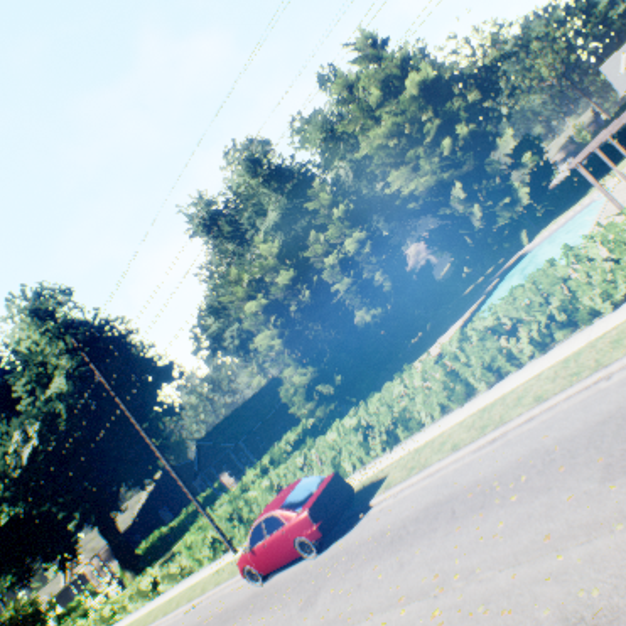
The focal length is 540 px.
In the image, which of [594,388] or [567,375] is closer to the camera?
[594,388]

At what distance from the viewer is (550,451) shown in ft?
31.2

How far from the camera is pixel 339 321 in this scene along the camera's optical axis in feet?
128

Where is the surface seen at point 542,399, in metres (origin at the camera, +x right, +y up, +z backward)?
(4.89, -1.75, -11.53)

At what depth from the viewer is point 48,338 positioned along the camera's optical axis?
4208 cm

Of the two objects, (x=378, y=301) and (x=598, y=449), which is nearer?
(x=598, y=449)

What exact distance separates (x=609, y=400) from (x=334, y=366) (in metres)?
27.2

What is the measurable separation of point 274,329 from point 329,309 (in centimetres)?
512

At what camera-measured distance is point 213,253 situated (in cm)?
6609

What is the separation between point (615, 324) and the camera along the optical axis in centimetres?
1181

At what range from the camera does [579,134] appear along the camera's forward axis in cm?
6615

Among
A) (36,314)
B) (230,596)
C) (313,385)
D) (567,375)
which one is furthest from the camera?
(36,314)

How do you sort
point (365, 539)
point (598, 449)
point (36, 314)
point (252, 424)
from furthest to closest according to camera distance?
point (252, 424) > point (36, 314) > point (365, 539) > point (598, 449)

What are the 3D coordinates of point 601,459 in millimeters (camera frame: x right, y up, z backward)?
(4210, -2078, -7985)

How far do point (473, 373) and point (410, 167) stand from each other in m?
36.7

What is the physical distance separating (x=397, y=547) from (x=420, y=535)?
0.71 meters

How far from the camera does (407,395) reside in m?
17.3

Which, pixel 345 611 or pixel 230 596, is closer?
pixel 345 611

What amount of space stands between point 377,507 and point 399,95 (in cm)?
4160

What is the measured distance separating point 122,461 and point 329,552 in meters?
32.8

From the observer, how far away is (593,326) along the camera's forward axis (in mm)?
12888

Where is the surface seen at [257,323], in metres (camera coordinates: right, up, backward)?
(-3.55, -0.43, -35.99)

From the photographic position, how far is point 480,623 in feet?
23.6
